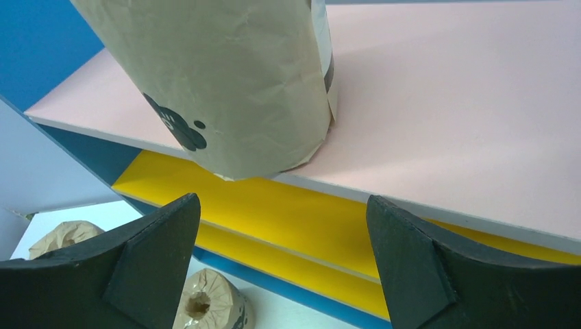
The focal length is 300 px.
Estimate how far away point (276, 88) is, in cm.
13.1
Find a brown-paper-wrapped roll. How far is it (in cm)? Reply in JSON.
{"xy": [71, 232], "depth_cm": 43.5}
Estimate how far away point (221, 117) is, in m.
0.134
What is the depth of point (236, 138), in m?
0.144
